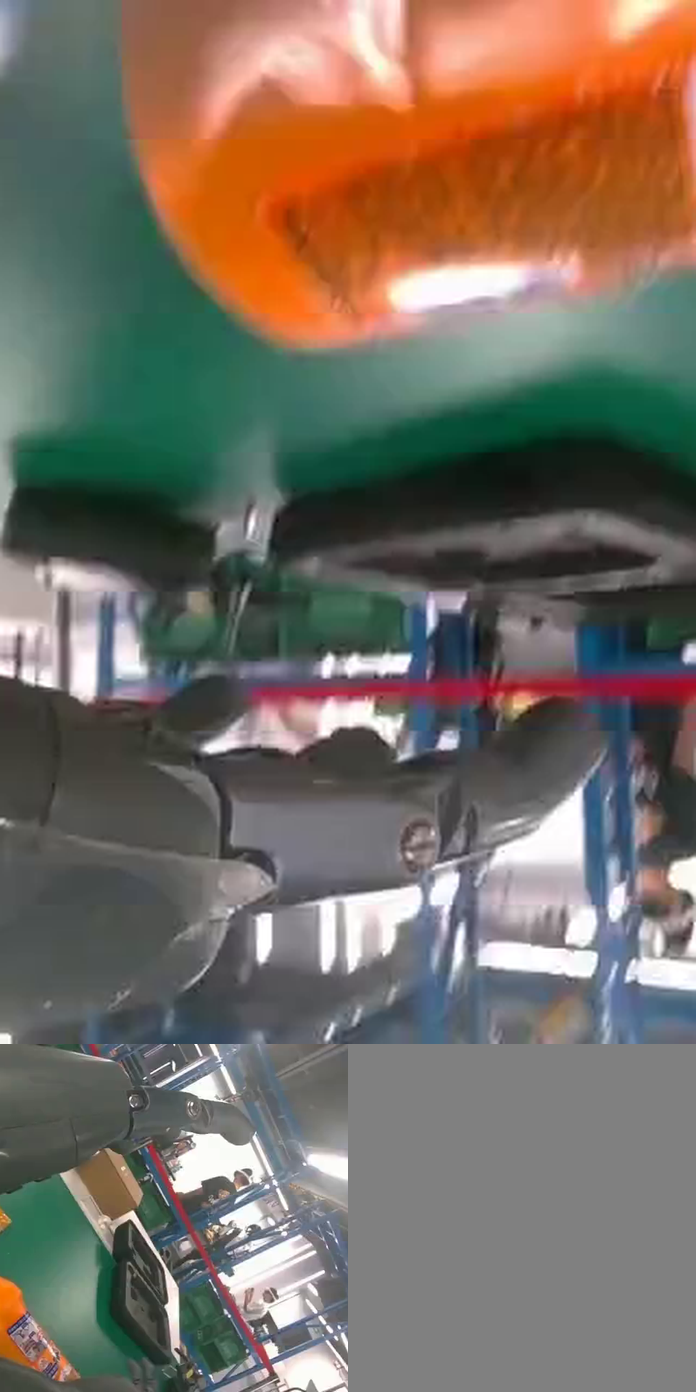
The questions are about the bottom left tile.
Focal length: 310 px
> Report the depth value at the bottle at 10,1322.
35.5 centimeters
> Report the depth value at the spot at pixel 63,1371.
40.2 centimeters
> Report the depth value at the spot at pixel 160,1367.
87.4 centimeters
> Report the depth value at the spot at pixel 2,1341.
33.9 centimeters
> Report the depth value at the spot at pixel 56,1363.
39.0 centimeters
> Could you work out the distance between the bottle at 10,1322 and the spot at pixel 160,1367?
61.9 centimeters
